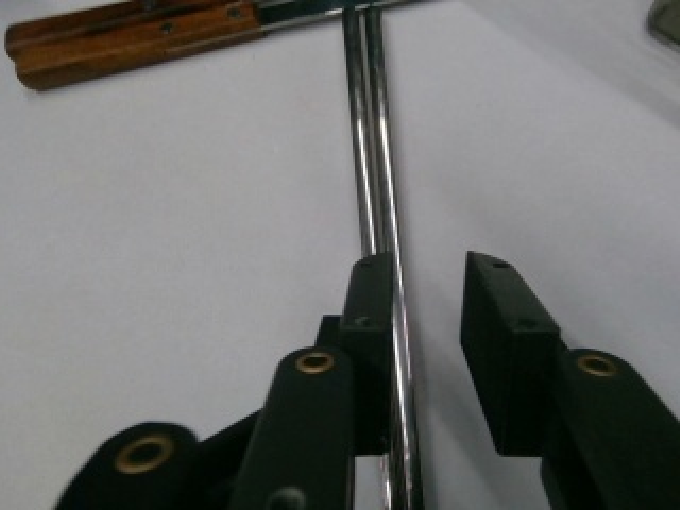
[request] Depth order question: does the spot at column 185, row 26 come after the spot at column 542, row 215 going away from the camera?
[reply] Yes.
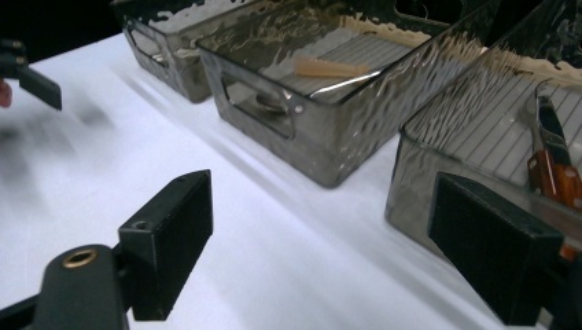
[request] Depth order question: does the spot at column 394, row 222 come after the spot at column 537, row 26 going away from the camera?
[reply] No.
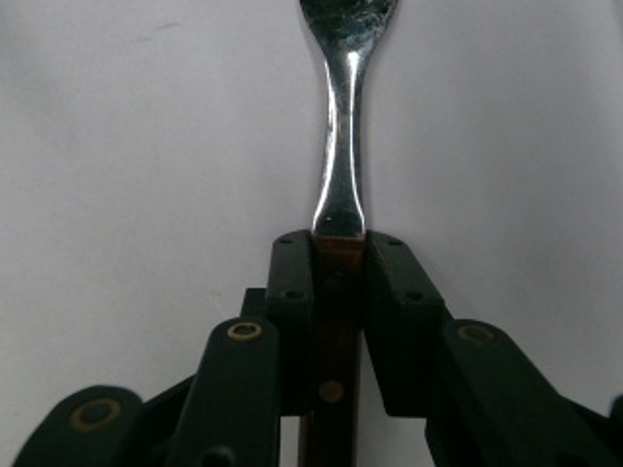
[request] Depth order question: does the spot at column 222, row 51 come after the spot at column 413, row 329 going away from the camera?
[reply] Yes.
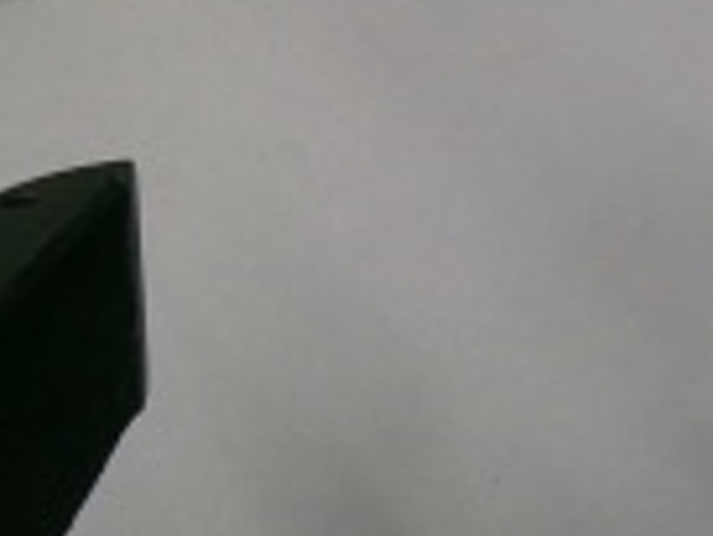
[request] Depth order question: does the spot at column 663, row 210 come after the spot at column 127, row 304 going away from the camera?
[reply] Yes.
